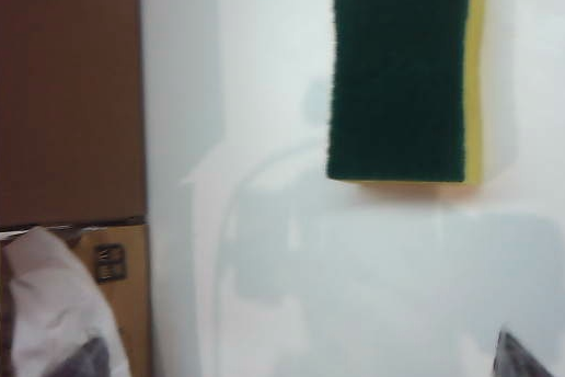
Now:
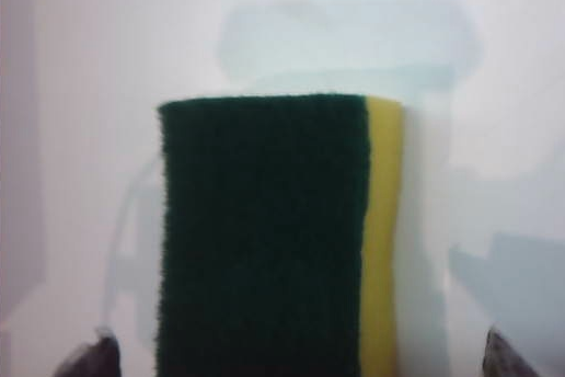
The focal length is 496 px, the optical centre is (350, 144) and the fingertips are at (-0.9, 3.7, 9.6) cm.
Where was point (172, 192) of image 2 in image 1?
[340, 32]
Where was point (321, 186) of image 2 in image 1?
[438, 6]
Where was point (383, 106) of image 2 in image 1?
out of view
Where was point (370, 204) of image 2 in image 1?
[469, 13]
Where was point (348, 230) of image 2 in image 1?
[455, 29]
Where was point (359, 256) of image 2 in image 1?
[465, 44]
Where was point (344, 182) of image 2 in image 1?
[453, 0]
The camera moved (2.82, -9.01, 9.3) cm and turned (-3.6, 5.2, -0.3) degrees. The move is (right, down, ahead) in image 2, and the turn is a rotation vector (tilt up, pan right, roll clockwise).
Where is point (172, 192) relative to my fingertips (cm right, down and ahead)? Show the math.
Match in image 1: (340, 32)
Lens distortion: small
Corrected for the turn = (340, 32) rotated by (3.6, -5.2, 0.3) degrees = (295, -2)
Shift in y = -2 - 192 = -194 px
Pixels from centre = -2 - 144 = -146 px
Depth = (focal length × move down - pixels from centre × move ahead) / shift = (496 × (-9.01) - (-146) × 9.3) / (-194) = (-4468.96 - (-1357.8)) / (-194) = -3111.16 / (-194) = 16.0 cm
Right of the camera = (x - centre x) × depth / focal length = (172 - 350) × 16.0 / 496 = -5.7 cm
Down from the camera = (y - centre y) × depth / focal length = (192 - 144) × 16.0 / 496 = 1.5 cm
From the fingertips = (right, down, depth) - fingertips = (-5.7, 1.5, 16.0) - (-0.9, 3.7, 9.6) = (-4.8, -2.2, 6.4) cm
Is that point where the fingertips would close? no
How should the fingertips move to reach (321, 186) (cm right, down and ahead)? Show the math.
Match in image 1: (438, 6)
Lens distortion: small
Corrected for the turn = (438, 6) rotated by (3.6, -5.2, 0.3) degrees = (394, -26)
Shift in y = -26 - 186 = -212 px
Pixels from centre = -26 - 144 = -170 px
Depth = (focal length × move down - pixels from centre × move ahead) / shift = (496 × (-9.01) - (-170) × 9.3) / (-212) = (-4468.96 - (-1581)) / (-212) = -2887.96 / (-212) = 13.6 cm
Right of the camera = (x - centre x) × depth / focal length = (321 - 350) × 13.6 / 496 = -0.8 cm
Down from the camera = (y - centre y) × depth / focal length = (186 - 144) × 13.6 / 496 = 1.2 cm
From the fingertips = (right, down, depth) - fingertips = (-0.8, 1.2, 13.6) - (-0.9, 3.7, 9.6) = (0.1, -2.5, 4.0) cm
Is that point where the fingertips would close? no
